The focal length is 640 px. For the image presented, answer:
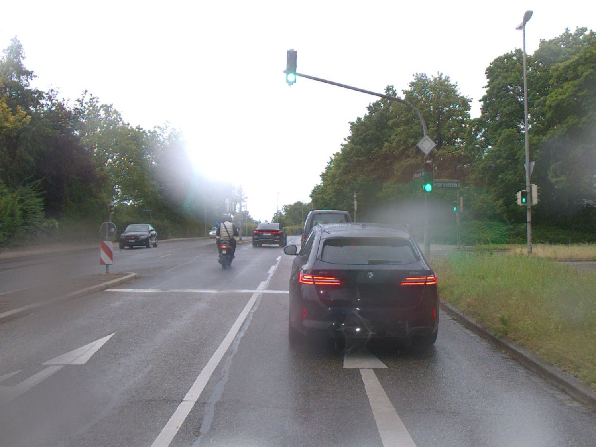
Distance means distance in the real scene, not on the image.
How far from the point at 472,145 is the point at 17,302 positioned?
43.6 m

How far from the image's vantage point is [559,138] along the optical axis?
48887 millimetres

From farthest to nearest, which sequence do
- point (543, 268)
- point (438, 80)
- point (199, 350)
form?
point (438, 80), point (543, 268), point (199, 350)

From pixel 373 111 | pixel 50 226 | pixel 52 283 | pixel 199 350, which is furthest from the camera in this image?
pixel 373 111

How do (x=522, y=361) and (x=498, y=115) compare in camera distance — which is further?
(x=498, y=115)

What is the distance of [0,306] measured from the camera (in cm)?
1124

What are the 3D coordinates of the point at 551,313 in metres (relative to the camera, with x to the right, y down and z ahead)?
(3.05, 1.04, 7.61)

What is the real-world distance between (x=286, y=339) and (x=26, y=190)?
3125 centimetres

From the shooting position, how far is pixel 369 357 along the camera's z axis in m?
7.13

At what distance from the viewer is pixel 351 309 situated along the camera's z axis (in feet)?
23.6

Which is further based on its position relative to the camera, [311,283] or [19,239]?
[19,239]

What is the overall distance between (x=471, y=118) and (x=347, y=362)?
5629cm

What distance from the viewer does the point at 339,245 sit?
7.25 meters

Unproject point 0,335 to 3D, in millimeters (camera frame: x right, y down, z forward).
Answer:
(-4081, 1470, 9109)

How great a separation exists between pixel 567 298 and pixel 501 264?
521cm

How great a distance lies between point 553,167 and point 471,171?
13268 millimetres

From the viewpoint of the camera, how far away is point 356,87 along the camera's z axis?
1775 centimetres

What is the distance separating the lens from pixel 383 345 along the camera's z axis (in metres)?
7.10

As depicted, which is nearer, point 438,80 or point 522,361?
point 522,361

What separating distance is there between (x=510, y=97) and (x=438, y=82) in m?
11.6

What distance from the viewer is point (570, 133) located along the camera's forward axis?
43.0m

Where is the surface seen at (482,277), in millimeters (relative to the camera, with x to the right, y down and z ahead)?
(3720, 1030, 12776)

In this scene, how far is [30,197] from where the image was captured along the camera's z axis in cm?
3529
